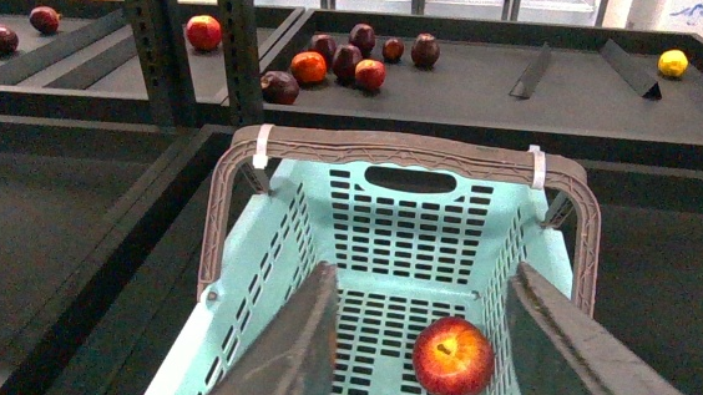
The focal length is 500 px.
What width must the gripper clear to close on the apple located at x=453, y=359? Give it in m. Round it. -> 0.08 meters
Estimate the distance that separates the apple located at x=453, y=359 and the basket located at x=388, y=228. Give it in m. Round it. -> 0.17 meters
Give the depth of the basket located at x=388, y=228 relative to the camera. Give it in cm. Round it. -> 59 centimeters
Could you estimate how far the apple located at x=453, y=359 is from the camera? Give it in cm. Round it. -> 49 centimeters
